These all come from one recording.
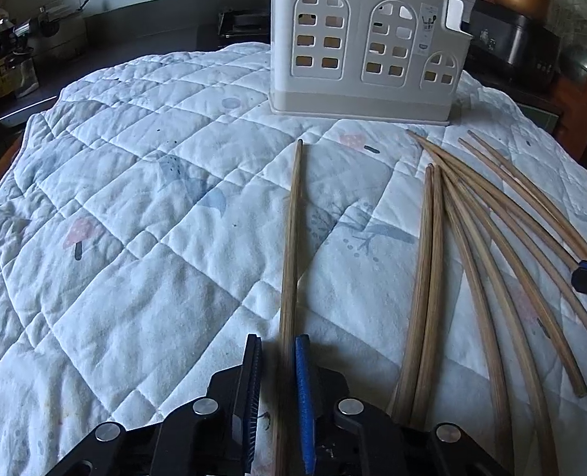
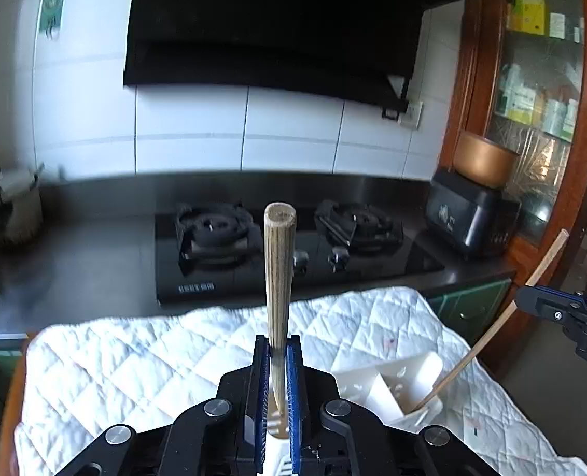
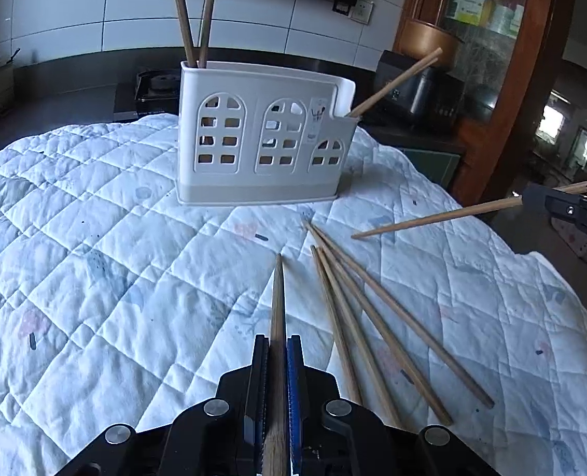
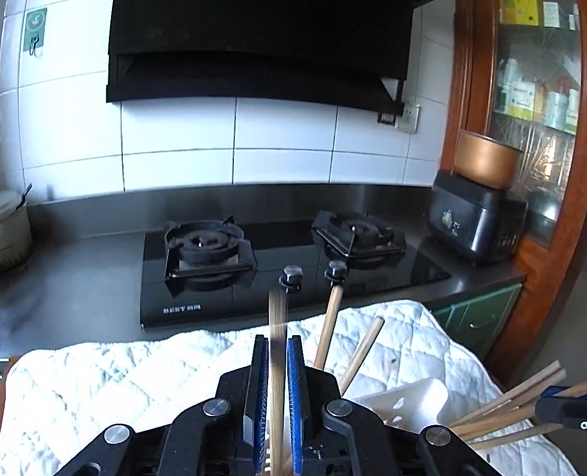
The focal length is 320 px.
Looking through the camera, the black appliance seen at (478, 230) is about 32.3 in away.
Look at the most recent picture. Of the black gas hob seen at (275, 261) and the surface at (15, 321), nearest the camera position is the surface at (15, 321).
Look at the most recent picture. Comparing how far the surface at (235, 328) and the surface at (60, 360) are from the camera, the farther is the surface at (235, 328).
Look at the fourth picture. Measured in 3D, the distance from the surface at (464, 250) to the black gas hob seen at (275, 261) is 22.3 in.
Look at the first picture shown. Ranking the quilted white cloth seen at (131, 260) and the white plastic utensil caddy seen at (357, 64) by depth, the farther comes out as the white plastic utensil caddy.
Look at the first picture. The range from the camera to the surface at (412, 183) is 8.6 in.
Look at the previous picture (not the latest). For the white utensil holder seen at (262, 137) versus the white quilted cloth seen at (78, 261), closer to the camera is the white quilted cloth.
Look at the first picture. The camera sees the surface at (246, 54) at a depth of 17.3 in.
